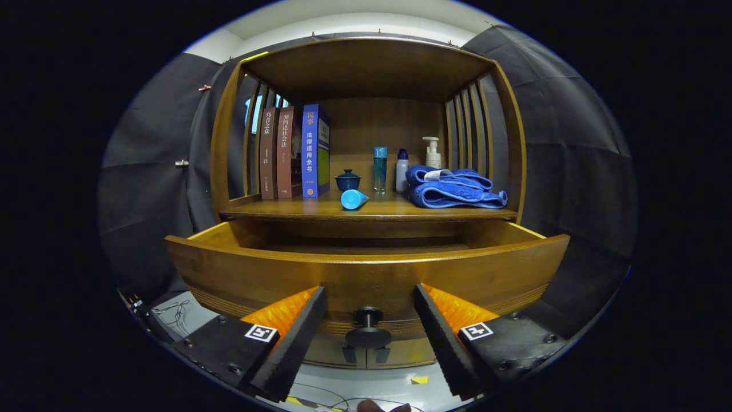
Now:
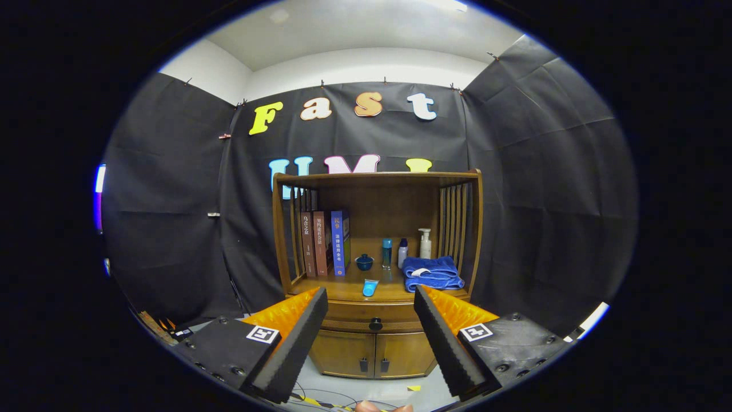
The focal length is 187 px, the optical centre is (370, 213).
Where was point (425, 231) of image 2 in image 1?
[432, 140]
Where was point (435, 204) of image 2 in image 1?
[440, 120]
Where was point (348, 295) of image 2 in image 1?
[319, 210]
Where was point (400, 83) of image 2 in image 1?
[395, 32]
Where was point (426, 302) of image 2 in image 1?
on the gripper
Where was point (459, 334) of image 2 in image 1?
on the gripper
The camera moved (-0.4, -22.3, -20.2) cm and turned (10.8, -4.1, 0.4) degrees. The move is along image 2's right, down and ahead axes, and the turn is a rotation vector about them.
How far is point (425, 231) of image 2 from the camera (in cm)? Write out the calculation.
Match in image 1: (432, 140)
Lens distortion: too large to triangulate
Estimated depth ≈ 68.5 cm
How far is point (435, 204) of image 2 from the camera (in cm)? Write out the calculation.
Match in image 1: (440, 120)
Lens distortion: too large to triangulate
Estimated depth ≈ 77.1 cm
